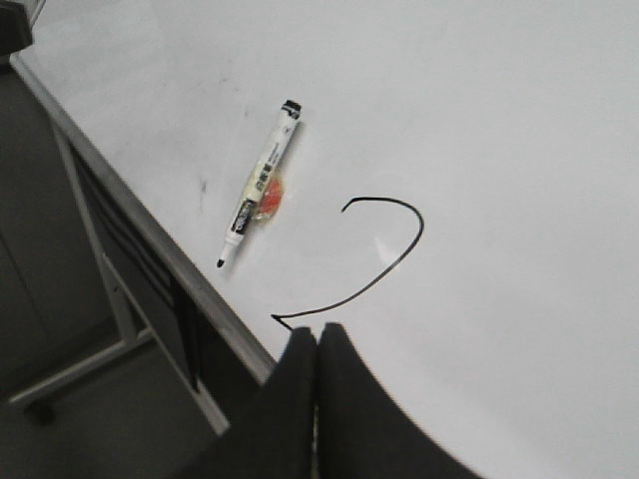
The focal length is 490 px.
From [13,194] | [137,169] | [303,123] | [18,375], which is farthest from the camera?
[18,375]

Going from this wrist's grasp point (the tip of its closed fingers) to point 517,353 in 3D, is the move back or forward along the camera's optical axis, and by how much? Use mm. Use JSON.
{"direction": "forward", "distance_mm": 139}

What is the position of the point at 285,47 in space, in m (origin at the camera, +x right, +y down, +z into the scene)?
(-0.032, -0.154, 0.415)

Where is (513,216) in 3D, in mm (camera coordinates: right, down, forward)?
(106, -7, 273)

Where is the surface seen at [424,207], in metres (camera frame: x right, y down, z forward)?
(0.064, -0.014, 0.307)

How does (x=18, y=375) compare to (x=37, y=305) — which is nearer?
(x=37, y=305)

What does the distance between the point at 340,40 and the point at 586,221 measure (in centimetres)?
22.6

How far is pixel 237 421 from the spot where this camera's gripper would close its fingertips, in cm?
4.4

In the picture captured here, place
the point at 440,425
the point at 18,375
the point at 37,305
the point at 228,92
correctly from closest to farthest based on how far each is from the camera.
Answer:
1. the point at 440,425
2. the point at 228,92
3. the point at 37,305
4. the point at 18,375

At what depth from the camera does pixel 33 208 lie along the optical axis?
97.8 centimetres

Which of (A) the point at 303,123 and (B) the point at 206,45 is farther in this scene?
(B) the point at 206,45

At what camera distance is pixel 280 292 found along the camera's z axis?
36.0 centimetres

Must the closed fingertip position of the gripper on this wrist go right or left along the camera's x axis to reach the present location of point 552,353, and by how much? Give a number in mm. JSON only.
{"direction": "right", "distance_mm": 114}

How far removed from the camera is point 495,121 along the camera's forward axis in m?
0.29

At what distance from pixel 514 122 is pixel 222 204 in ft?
0.79

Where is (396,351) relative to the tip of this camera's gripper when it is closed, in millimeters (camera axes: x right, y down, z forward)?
(44, 43, 179)

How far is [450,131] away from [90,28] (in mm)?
532

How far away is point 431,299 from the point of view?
11.46 inches

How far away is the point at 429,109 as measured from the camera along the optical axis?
0.32 m

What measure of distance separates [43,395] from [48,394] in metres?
0.01

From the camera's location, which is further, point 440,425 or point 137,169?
point 137,169

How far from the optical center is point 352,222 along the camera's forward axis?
337 mm

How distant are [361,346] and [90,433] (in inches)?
46.50

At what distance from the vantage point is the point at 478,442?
259 mm

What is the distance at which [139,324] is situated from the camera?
1297 millimetres

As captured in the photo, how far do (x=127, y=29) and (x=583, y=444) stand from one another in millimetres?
595

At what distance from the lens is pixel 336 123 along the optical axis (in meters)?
0.36
